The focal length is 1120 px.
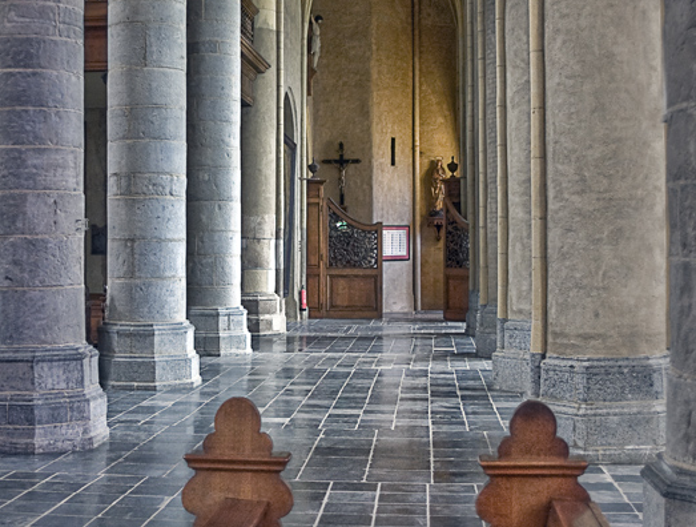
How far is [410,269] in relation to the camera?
2529cm

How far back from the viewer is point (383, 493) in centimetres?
628

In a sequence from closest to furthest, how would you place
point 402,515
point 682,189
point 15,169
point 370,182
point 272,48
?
point 682,189, point 402,515, point 15,169, point 272,48, point 370,182

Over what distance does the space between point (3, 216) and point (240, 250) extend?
7932 mm

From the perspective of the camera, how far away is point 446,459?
7.24 metres

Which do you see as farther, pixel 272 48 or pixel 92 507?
pixel 272 48

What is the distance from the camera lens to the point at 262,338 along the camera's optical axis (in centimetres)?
1657

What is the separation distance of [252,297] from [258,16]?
5.08m

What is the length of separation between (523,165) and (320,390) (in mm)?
2836

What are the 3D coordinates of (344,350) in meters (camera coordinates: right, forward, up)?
(-0.06, 14.91, -1.15)

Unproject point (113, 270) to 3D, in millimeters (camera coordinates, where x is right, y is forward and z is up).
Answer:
(-2285, 10807, -73)

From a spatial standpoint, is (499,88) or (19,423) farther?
(499,88)

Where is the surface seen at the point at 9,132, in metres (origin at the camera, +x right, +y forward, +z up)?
(-2.25, 7.28, 0.87)

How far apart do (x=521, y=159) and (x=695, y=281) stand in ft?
19.8

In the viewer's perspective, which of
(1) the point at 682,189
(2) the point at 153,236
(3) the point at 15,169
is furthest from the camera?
(2) the point at 153,236

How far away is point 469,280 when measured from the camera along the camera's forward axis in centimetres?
2077

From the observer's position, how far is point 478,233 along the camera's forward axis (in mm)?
16759

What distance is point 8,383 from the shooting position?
7364 mm

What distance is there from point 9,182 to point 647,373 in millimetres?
4298

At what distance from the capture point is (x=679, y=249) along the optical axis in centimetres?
405

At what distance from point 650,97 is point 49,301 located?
4142mm

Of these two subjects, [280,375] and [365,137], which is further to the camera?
[365,137]

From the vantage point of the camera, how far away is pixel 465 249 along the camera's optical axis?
21524 mm
